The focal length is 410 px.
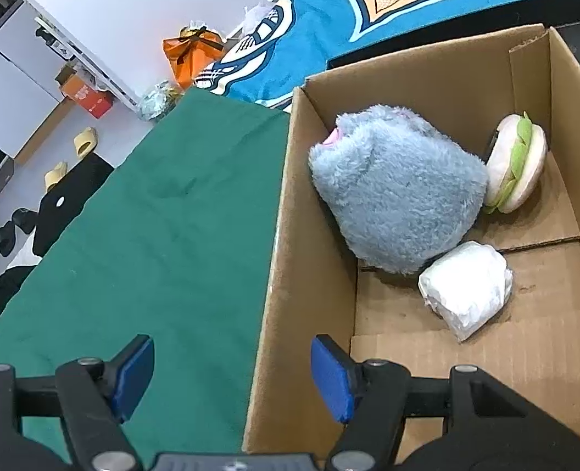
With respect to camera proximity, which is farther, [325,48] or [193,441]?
[325,48]

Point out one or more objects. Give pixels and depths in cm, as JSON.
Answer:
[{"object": "grey-blue plush", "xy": [399, 197], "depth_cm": 18.1}, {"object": "green cloth", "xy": [152, 252], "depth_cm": 37.3}, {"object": "white soft packet", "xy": [468, 291], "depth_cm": 17.7}, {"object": "cardboard box", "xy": [295, 230], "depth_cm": 17.6}, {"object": "plush burger", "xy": [517, 162], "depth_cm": 17.8}]

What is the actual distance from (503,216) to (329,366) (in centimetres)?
15.6

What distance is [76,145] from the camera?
63.08 inches

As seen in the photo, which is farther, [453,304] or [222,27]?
[222,27]

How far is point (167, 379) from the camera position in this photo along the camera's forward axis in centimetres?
28.9

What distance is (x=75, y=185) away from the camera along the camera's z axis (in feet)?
3.386

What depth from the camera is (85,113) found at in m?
1.896

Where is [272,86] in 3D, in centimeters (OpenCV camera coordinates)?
(-1.6, -15.6, 40.8)

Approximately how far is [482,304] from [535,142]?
0.087 m

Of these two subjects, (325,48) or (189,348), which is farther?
(325,48)

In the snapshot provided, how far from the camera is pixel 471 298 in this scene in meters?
0.176

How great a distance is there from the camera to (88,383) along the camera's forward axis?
3.14 inches

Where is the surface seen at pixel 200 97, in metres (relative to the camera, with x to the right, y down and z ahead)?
(-0.107, -0.170, 0.473)

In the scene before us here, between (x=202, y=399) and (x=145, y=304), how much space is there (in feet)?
0.383

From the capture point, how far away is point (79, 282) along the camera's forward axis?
16.08 inches

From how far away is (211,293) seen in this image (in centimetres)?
31.3

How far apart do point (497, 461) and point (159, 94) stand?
1311 mm
